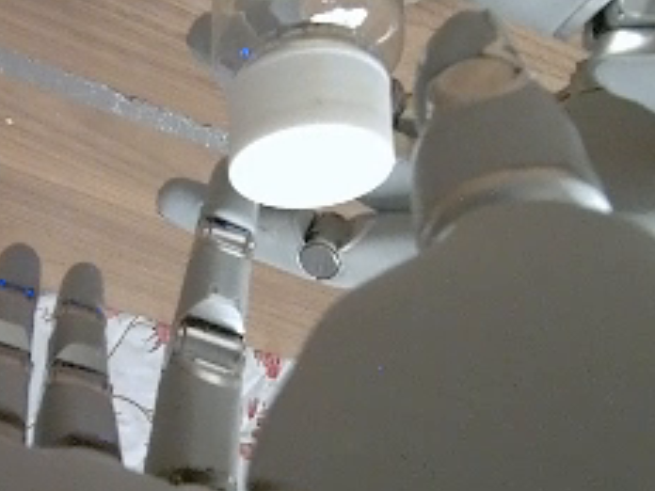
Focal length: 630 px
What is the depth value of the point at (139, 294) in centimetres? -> 53.7
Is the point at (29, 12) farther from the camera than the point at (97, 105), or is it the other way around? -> point at (97, 105)
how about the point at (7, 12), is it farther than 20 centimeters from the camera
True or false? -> True.
